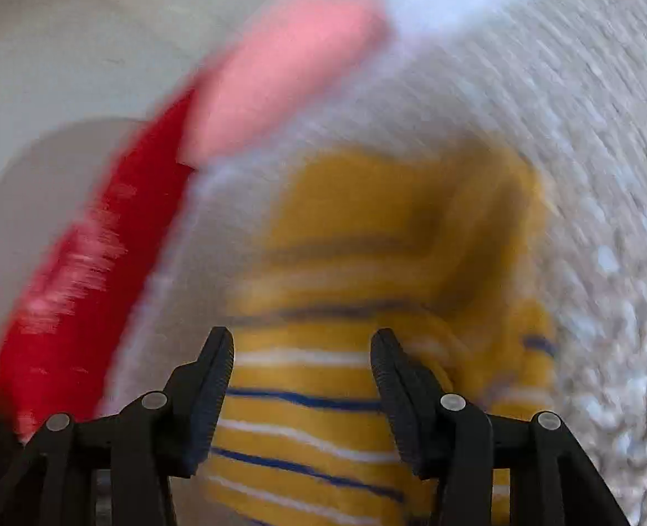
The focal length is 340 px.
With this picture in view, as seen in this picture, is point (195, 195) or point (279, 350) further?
point (195, 195)

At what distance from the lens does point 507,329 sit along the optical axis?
0.493ft

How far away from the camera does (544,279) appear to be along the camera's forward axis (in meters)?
0.151

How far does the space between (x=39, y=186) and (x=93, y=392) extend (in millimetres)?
1197

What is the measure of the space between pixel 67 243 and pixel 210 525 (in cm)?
66.1

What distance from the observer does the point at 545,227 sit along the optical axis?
164 millimetres

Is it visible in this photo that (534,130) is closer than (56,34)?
Yes

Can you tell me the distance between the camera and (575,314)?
0.437ft

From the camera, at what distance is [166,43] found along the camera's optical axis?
179.0 centimetres

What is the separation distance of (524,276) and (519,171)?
71 millimetres

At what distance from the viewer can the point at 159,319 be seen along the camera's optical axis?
1.701 feet

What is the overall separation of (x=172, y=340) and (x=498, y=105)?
48.0cm

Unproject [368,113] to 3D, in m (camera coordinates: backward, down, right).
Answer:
(-0.373, -0.174, 0.055)

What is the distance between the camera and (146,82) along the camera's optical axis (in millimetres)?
1647

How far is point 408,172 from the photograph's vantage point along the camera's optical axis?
24.9cm

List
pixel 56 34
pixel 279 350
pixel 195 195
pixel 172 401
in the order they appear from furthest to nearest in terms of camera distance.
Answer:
pixel 56 34, pixel 195 195, pixel 279 350, pixel 172 401

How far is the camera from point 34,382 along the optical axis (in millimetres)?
443

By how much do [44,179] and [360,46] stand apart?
1.524 metres

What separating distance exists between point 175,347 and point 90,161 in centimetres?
145.2

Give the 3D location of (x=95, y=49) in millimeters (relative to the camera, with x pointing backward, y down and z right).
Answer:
(-1387, -1259, -1334)

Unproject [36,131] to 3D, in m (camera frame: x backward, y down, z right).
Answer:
(-1.130, -0.629, -1.383)

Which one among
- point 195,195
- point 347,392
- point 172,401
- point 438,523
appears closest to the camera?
point 438,523
